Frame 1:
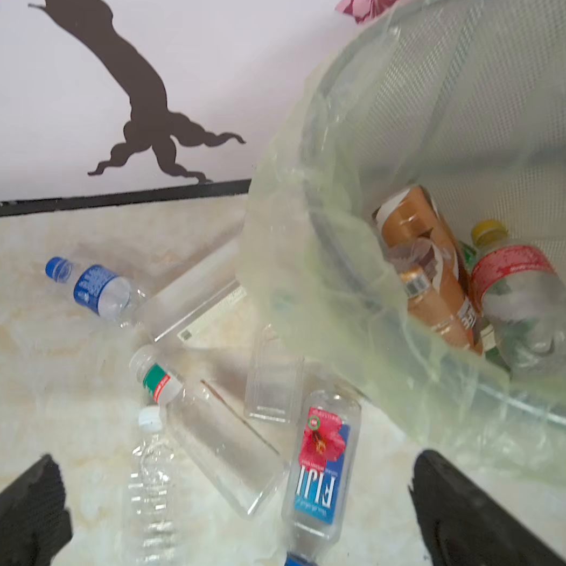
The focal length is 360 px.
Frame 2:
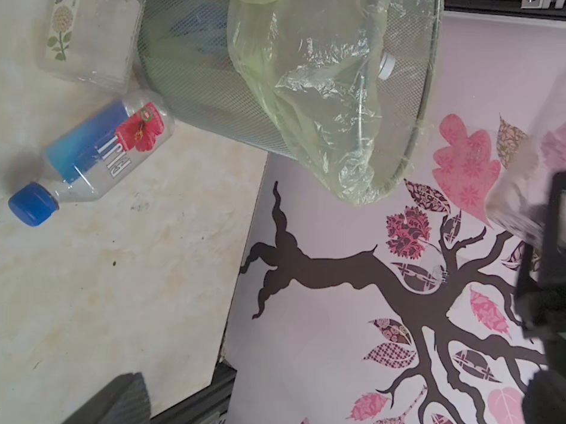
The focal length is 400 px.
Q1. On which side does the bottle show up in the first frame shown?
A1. right

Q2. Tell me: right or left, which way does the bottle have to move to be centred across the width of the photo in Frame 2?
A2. right

